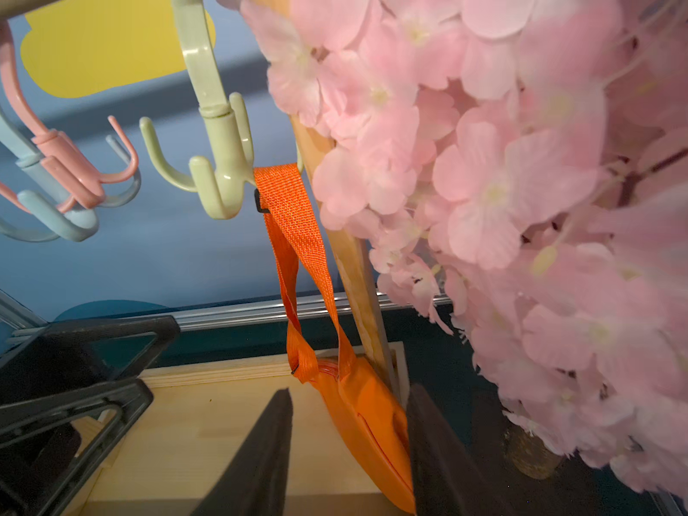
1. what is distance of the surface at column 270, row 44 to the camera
about 0.093 metres
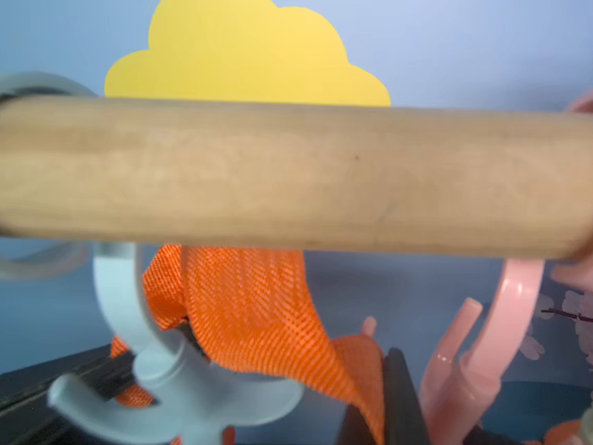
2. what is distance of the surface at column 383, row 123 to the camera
about 0.071 metres
